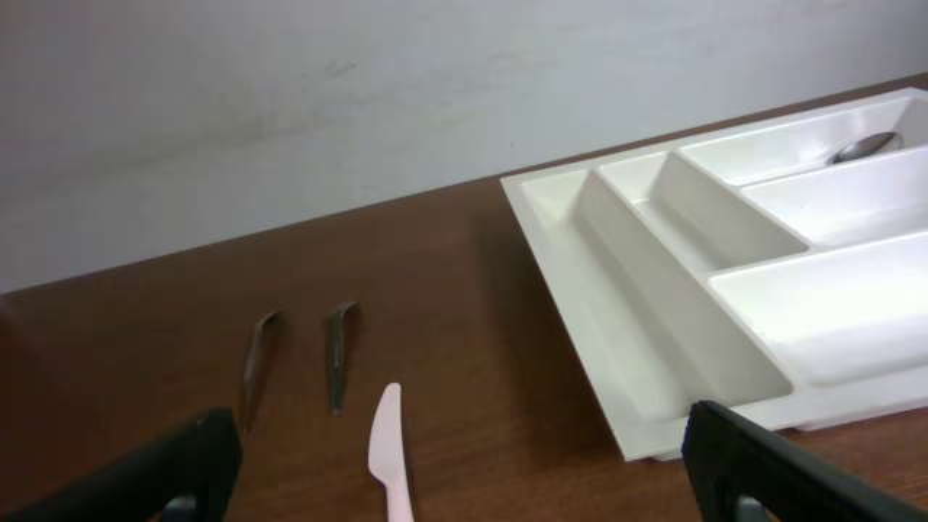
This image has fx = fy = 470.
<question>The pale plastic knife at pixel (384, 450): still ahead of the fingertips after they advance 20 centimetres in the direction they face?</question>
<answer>No.</answer>
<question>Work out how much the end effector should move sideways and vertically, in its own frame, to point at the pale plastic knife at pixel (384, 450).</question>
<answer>Left: 50 millimetres; down: 161 millimetres.</answer>
